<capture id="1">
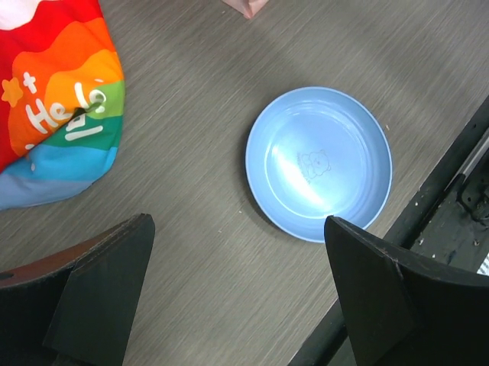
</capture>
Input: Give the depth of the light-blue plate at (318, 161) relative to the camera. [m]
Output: The camera is 0.398 metres from the light-blue plate at (318, 161).
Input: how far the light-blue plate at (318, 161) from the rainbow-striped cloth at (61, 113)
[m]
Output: It's about 0.295 metres.
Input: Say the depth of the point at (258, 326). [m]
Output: 0.365 metres, roughly.
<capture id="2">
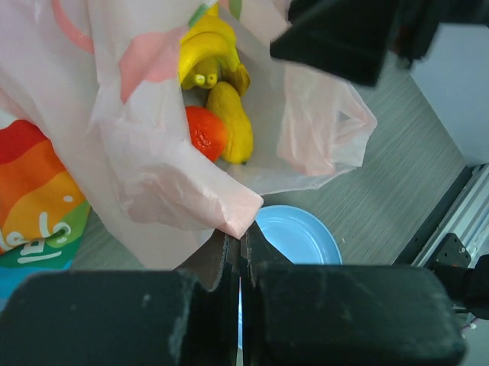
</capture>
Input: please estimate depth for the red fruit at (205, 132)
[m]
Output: Its depth is about 0.340 metres.
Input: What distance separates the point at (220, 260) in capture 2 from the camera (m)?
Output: Approximately 0.089 metres.
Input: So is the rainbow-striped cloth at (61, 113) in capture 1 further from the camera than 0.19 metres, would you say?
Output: Yes.
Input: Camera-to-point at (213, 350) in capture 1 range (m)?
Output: About 0.350 metres.
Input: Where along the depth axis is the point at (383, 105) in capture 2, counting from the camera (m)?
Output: Approximately 0.553 metres.
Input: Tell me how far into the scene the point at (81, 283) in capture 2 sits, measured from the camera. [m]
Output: Close to 0.034 metres.
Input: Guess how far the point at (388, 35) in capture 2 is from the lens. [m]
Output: I'd say 0.166 metres.
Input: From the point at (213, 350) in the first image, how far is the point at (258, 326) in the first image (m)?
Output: That's roughly 0.060 metres.
